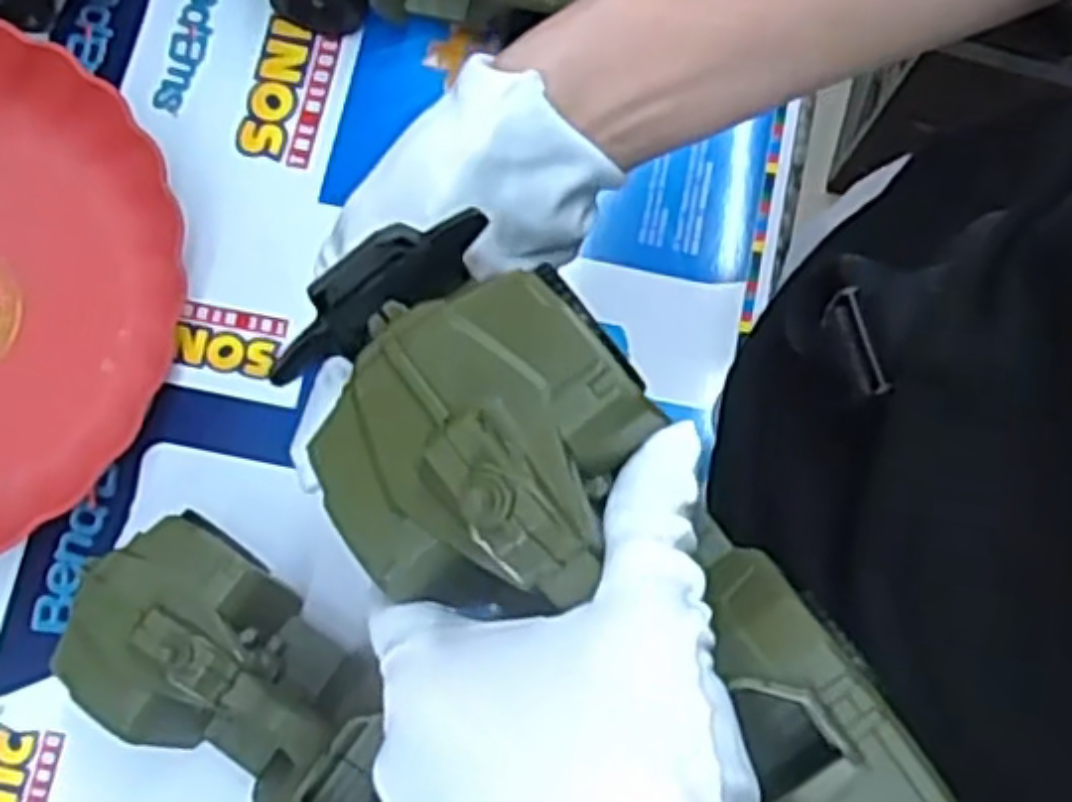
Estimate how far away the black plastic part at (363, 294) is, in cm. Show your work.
Opposite edges: (269, 373), (487, 223)
Physical size ≈ 7.1 cm
Apparent size = sqrt((487 - 269)^2 + (373 - 223)^2) = 265 px
Focal length ≈ 1130 px
Distance = focal length * physical size / apparent size = 1130 * 7.1 / 265 = 30.3 cm
